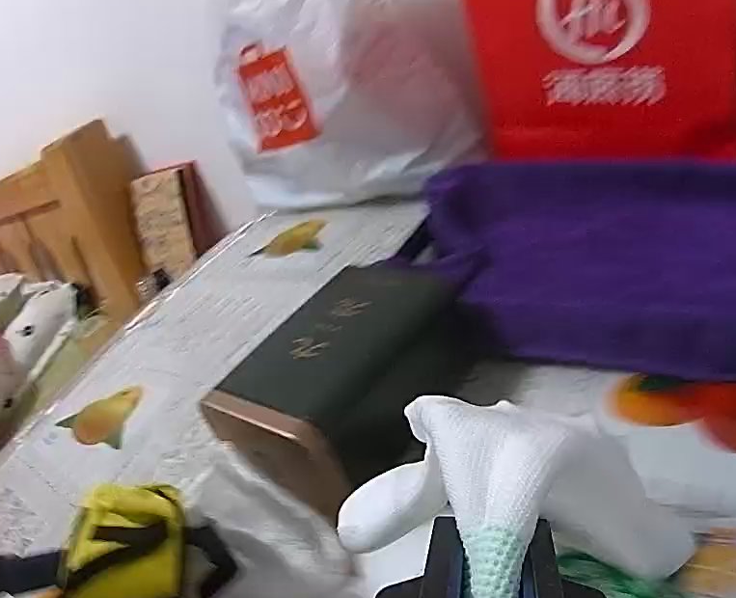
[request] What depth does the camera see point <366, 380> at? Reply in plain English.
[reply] The depth is 0.258 m.
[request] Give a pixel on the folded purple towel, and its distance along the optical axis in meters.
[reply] <672, 259>, 0.357 m
